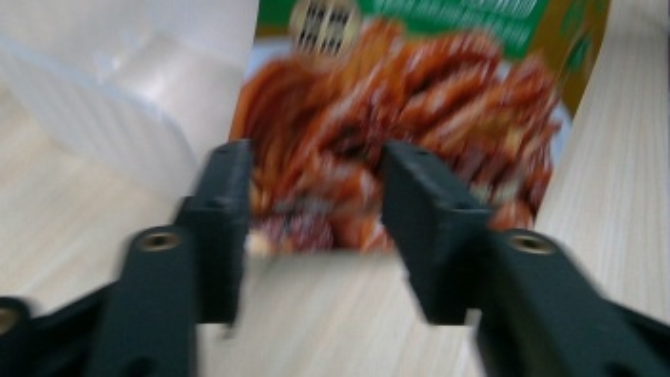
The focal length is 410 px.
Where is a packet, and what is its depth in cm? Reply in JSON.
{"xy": [431, 21], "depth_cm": 15.4}
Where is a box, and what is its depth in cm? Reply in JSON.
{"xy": [103, 12], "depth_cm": 25.0}
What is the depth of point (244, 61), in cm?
27.2
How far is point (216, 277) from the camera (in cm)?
7.5
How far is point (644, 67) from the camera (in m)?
0.298
